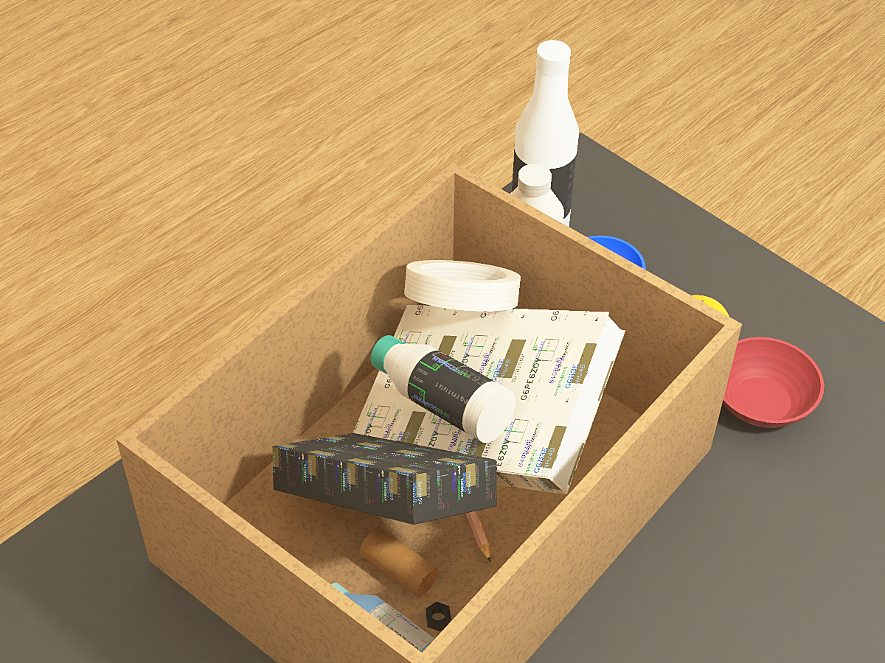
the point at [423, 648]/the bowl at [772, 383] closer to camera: The point at [423, 648].
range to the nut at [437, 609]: 1.17 m.
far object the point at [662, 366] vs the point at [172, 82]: The point at [172, 82].
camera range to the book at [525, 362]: 1.18 m.
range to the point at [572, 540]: 1.08 m.
